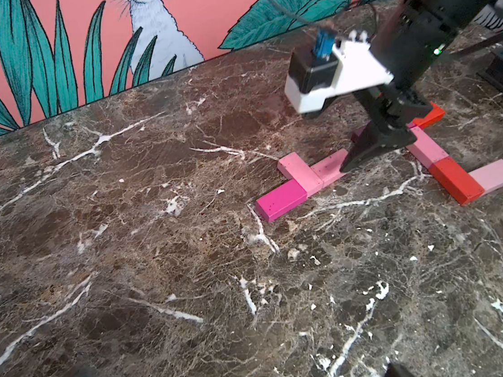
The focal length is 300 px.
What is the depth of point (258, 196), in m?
0.399
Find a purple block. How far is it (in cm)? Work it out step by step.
Pixel: (286, 197)
Endpoints: (259, 214), (302, 187)
Apparent size = sqrt((302 - 259)^2 + (214 - 187)^2) = 51 px
True size ≈ 6.6 cm
Distance = focal length * true size / apparent size = 300 * 6.6 / 51 = 38.8 cm
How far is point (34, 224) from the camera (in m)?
0.378
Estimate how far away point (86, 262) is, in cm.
35.0
